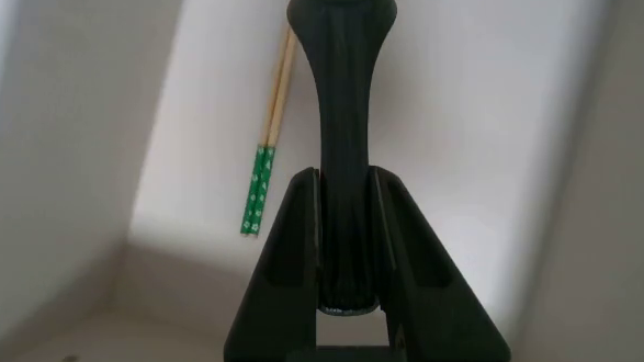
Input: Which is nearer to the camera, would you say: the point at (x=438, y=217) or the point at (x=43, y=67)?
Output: The point at (x=43, y=67).
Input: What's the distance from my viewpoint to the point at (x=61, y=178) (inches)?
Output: Around 8.3 in.
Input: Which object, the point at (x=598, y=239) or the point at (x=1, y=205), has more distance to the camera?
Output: The point at (x=598, y=239).
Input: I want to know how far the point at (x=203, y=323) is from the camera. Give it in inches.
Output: Around 11.6 in.
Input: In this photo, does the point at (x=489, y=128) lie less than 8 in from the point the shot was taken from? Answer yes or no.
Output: No.
